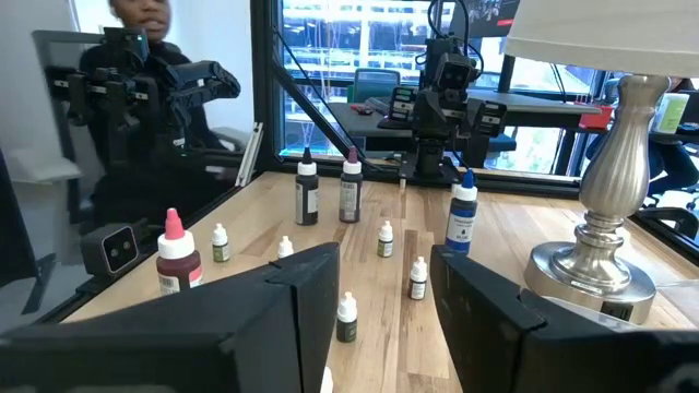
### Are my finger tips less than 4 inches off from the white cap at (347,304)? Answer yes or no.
no

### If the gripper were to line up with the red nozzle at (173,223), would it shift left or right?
My answer: left.

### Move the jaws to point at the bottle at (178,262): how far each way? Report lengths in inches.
About 6.3 inches to the left and 3.9 inches down.

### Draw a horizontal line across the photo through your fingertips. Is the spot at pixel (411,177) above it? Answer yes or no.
Yes.

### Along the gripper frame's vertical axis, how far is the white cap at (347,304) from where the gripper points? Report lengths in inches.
In the gripper's frame, the vertical correction needed to align with the white cap at (347,304) is 5.7 inches down.

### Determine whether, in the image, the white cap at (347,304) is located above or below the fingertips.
In the image, the white cap at (347,304) is below the fingertips.

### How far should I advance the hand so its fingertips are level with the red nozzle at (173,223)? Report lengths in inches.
About 6.7 inches along the axis.

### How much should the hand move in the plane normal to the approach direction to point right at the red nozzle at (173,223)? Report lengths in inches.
The sideways and vertical offset from the gripper's axis to the red nozzle at (173,223) is 6.4 inches to the left and 2.7 inches down.

